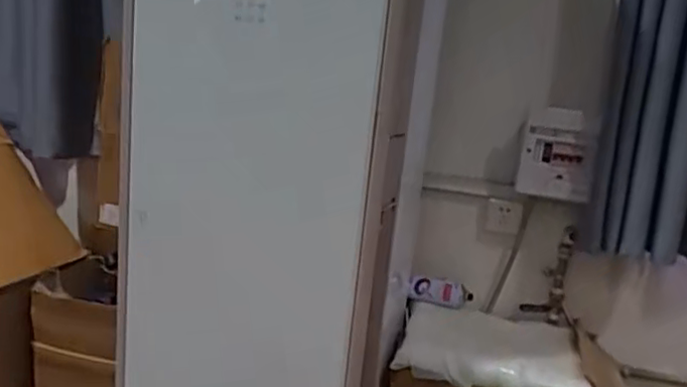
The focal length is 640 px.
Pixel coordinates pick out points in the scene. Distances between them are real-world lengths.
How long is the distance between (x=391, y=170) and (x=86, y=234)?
116.9 cm

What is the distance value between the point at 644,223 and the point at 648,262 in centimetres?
8.7

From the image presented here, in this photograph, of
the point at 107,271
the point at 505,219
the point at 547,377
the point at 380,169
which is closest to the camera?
the point at 380,169

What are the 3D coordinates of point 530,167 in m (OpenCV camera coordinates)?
(0.432, -0.059, 1.478)

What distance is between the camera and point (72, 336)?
1614 mm

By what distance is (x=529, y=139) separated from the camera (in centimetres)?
145.7

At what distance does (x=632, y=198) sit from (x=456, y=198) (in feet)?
1.303

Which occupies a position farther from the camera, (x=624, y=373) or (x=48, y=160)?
(x=48, y=160)

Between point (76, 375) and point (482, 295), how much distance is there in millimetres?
1081

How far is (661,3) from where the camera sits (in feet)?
4.236

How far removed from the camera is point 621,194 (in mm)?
1401

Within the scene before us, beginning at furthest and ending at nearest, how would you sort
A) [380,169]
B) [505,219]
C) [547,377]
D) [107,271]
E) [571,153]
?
[107,271]
[505,219]
[571,153]
[547,377]
[380,169]

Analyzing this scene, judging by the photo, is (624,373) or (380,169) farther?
(624,373)

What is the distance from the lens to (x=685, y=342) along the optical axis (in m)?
1.488

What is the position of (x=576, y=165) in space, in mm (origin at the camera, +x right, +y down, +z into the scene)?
(526, -62, 1442)

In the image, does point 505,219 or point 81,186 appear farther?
point 81,186

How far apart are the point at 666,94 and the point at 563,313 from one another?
579 millimetres

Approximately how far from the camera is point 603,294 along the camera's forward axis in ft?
4.927

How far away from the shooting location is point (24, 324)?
1.707m

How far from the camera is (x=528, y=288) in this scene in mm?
1603

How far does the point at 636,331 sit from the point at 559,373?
321 millimetres

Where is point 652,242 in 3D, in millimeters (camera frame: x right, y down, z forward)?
(663, 105, 1374)

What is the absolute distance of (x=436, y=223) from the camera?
1.643 meters
